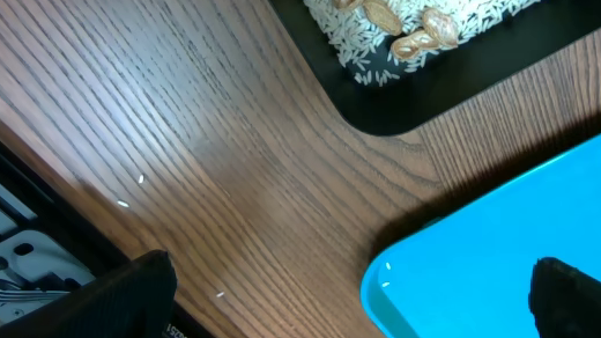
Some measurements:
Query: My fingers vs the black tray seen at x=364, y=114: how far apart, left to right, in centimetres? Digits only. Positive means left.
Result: -0.6
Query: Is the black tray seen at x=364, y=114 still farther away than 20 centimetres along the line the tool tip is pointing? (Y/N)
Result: N
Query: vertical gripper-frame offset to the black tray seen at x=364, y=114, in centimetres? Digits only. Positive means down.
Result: -0.2
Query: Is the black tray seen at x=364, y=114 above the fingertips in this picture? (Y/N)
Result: Y
